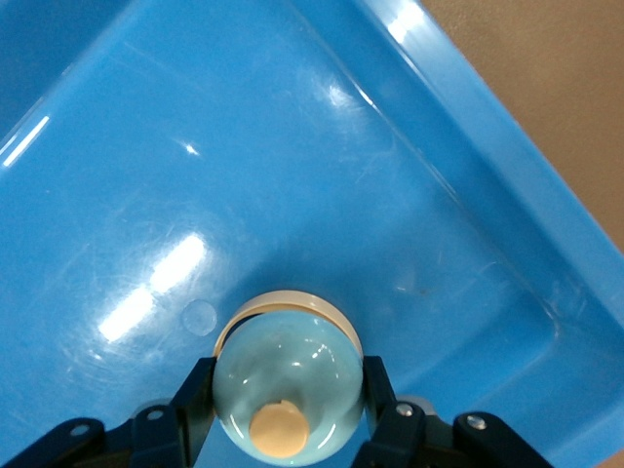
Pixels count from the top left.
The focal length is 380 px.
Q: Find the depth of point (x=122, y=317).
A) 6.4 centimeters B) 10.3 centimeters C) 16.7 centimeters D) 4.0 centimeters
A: C) 16.7 centimeters
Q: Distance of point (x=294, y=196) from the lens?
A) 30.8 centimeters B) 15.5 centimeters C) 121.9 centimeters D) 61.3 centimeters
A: B) 15.5 centimeters
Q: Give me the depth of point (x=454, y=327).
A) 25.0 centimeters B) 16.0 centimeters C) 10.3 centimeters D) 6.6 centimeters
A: B) 16.0 centimeters
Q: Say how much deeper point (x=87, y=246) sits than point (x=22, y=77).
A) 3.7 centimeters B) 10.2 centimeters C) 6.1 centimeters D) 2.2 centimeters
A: D) 2.2 centimeters
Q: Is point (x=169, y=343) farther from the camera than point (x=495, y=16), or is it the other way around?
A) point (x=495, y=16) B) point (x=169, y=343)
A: B) point (x=169, y=343)
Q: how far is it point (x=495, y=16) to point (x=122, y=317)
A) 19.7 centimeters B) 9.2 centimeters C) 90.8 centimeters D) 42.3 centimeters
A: A) 19.7 centimeters
